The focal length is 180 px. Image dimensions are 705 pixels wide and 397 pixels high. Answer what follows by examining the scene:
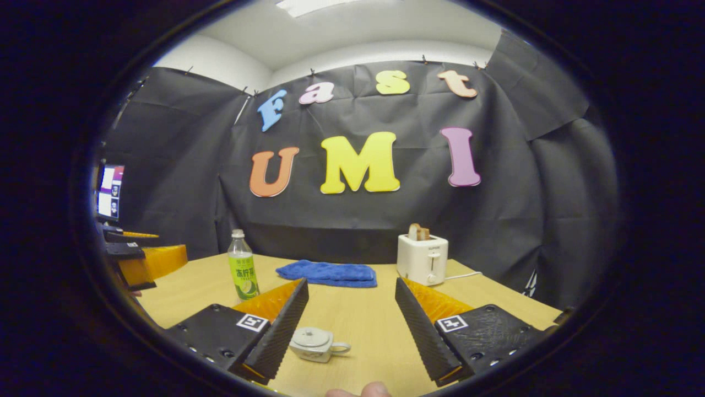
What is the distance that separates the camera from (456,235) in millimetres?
660

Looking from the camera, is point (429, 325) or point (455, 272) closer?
point (429, 325)

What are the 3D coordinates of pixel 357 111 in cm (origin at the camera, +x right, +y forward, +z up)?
(1.4, 82.0, 55.5)

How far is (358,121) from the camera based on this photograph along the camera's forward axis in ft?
2.653

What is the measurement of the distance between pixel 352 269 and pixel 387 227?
0.243 metres

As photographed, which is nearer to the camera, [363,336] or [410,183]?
[363,336]

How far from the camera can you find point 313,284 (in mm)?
510

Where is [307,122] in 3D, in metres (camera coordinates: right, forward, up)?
(-0.270, 0.878, 0.521)

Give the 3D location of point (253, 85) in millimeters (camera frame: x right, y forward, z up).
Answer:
(-918, 1049, 1209)

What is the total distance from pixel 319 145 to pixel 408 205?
0.549m

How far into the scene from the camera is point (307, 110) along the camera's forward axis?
2.926 ft

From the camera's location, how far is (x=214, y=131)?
0.805 m

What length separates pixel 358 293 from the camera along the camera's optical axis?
0.458 metres

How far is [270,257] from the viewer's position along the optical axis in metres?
0.777

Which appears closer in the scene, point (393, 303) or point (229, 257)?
point (229, 257)

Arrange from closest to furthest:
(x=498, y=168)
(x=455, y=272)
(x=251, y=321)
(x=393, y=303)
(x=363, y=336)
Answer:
1. (x=251, y=321)
2. (x=363, y=336)
3. (x=393, y=303)
4. (x=455, y=272)
5. (x=498, y=168)

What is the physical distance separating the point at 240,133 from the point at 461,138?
52.23 inches

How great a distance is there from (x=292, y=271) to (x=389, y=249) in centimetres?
40.6

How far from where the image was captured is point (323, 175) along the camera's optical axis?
81.1cm

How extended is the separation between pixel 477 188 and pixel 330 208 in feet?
2.185

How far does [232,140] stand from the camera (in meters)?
0.936

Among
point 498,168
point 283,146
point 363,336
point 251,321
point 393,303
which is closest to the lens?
point 251,321

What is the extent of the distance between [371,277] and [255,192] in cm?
78.1
